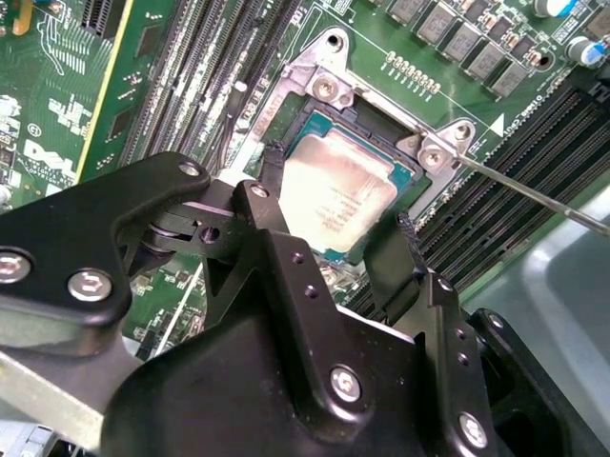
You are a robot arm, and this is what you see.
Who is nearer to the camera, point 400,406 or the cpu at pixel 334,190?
point 400,406

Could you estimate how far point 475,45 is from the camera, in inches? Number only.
4.7

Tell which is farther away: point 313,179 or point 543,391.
point 313,179

